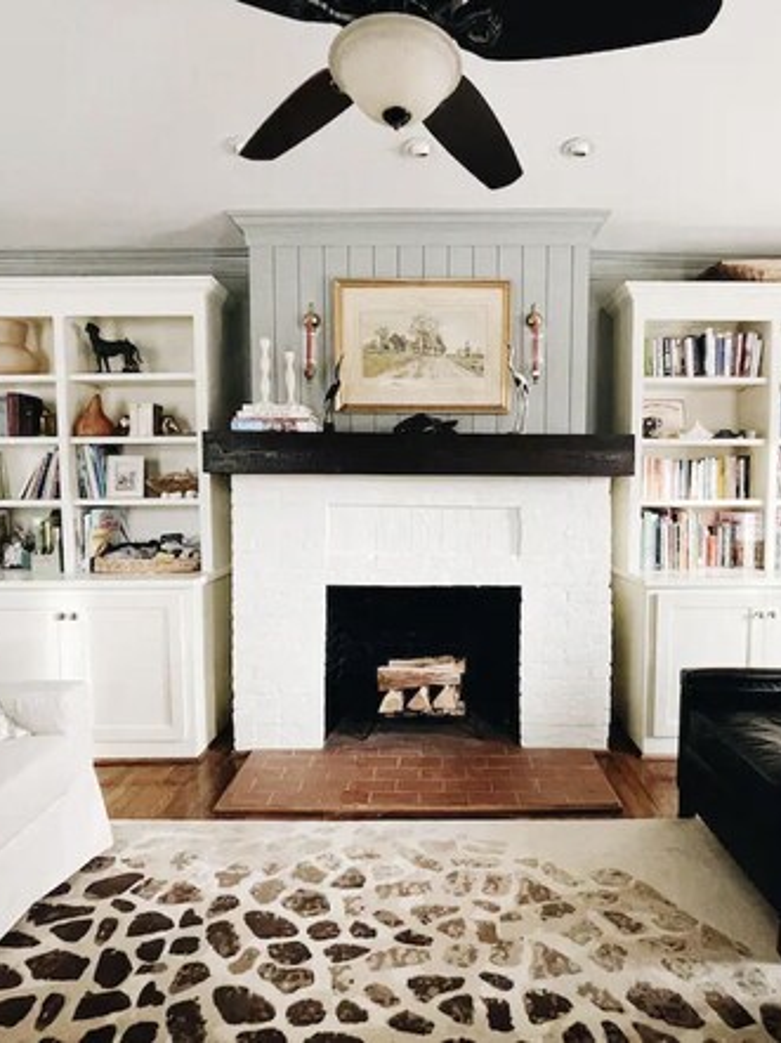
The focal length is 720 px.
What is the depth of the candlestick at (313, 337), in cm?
321.3
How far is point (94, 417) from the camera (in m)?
3.412
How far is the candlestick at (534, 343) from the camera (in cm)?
319.9
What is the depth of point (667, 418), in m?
3.609
